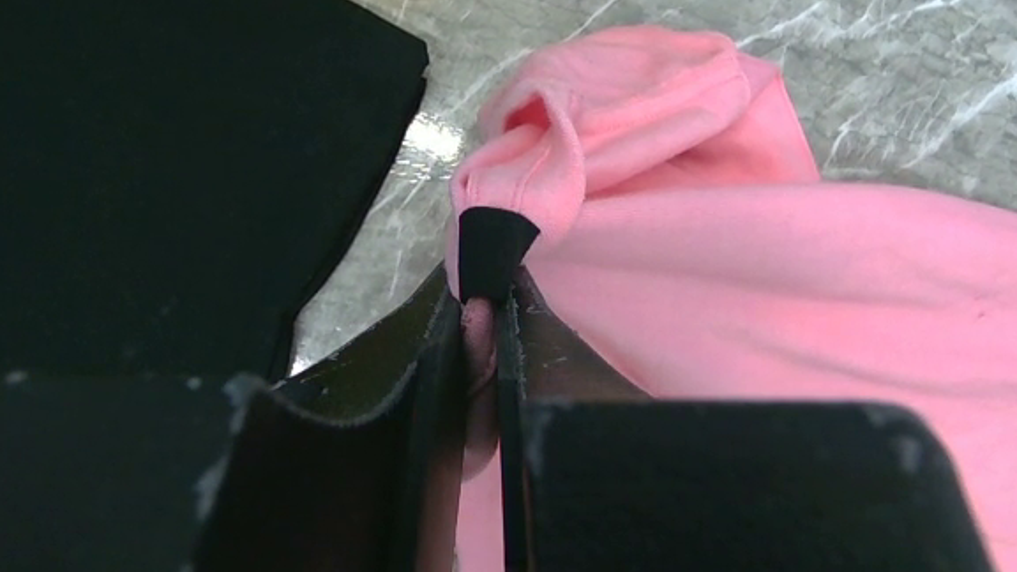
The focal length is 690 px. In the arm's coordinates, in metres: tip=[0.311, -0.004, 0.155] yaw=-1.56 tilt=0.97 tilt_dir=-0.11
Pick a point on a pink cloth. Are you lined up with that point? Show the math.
Pink cloth: pixel (650, 145)
Going straight down, the gripper lands at: (438, 253)
Gap right in the picture ≈ 0.071 m
Gap up in the picture ≈ 0.041 m
Picture right, in the arm's axes = (cos(yaw), sin(yaw)) = (cos(-1.56), sin(-1.56)) = (0.011, -1.000)
Picture up, in the arm's axes = (-sin(yaw), cos(yaw)) = (1.000, 0.011)
Move = gap right × picture right + gap up × picture up = 0.071 × (0.011, -1.000) + 0.041 × (1.000, 0.011) = (0.042, -0.071) m
New position = tip + move = (0.311, -0.004) + (0.042, -0.071) = (0.353, -0.075) m
Distance to move = √(0.042² + (-0.071)²) = 0.082 m
Lined up (within 0.02 m)? 0.082 ≥ 0.02, so no
